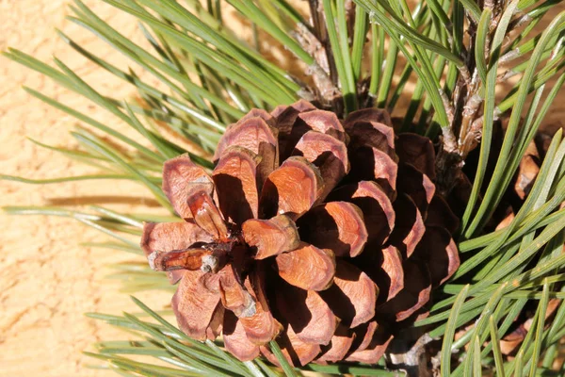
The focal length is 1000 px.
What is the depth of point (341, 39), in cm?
22.0
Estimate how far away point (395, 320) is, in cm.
20.4
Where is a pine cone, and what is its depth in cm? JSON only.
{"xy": [305, 237], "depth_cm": 19.2}
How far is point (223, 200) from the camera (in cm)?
18.9
